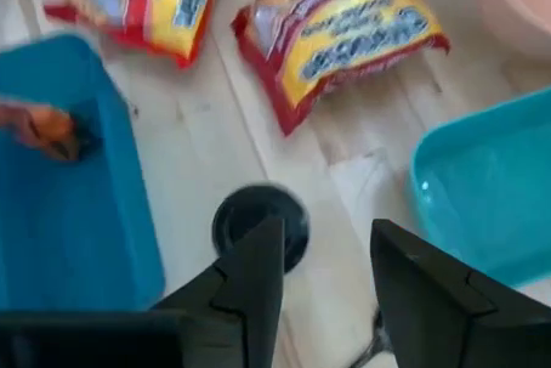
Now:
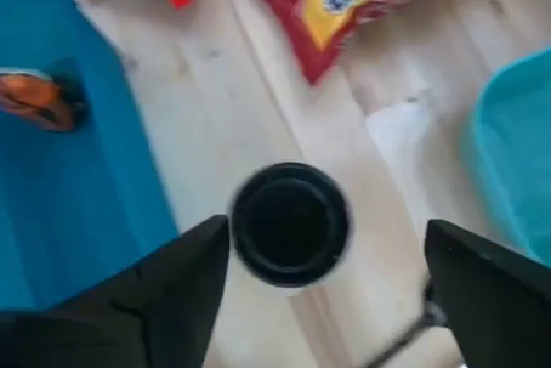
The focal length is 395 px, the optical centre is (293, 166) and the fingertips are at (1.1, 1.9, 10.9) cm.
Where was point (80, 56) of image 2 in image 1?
[99, 99]
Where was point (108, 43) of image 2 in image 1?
[119, 93]
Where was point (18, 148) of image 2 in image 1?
[22, 174]
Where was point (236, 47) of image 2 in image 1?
[226, 105]
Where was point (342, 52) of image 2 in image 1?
[311, 112]
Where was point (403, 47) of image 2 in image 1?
[362, 114]
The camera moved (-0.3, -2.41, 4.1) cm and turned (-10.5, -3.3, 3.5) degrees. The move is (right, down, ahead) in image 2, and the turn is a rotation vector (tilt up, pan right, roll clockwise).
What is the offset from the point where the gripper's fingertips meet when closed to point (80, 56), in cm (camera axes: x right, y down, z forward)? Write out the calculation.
Match in image 1: (99, 99)
Lens distortion: small
Corrected for the turn = (99, 99) rotated by (10.5, 3.3, -3.5) degrees = (112, 36)
Shift in x = 112 − 80 = 32 px
Pixels from centre = 112 − 293 = -181 px
Depth = (focal length × move right − pixels from centre × move ahead) ÷ shift = (395 × (-0.3) − (-181) × 4.1) ÷ 32 = (-118.5 − (-742.1)) ÷ 32 = 623.6 ÷ 32 = 19.5 cm
Right of the camera = (x − centre x) × depth ÷ focal length = (80 − 293) × 19.5 ÷ 395 = -10.5 cm
Down from the camera = (y − centre y) × depth ÷ focal length = (56 − 166) × 19.5 ÷ 395 = -5.4 cm
Offset = (right, down, depth) − fingertips = (-10.5, -5.4, 19.5) − (1.1, 1.9, 10.9) = (-11.6, -7.3, 8.6) cm
Between the fingers? no
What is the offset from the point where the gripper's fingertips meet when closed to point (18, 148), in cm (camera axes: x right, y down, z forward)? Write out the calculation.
Match in image 1: (22, 174)
Lens distortion: small
Corrected for the turn = (22, 174) rotated by (10.5, 3.3, -3.5) degrees = (51, 118)
Shift in x = 51 − 18 = 33 px
Pixels from centre = 51 − 293 = -242 px
Depth = (focal length × move right − pixels from centre × move ahead) ÷ shift = (395 × (-0.3) − (-242) × 4.1) ÷ 33 = (-118.5 − (-992.2)) ÷ 33 = 873.7 ÷ 33 = 26.5 cm
Right of the camera ≈ -18.6 cm
Down from the camera ≈ -1.2 cm
Offset = (right, down, depth) − fingertips = (-18.6, -1.2, 26.5) − (1.1, 1.9, 10.9) = (-19.7, -3.1, 15.6) cm
Between the fingers? no
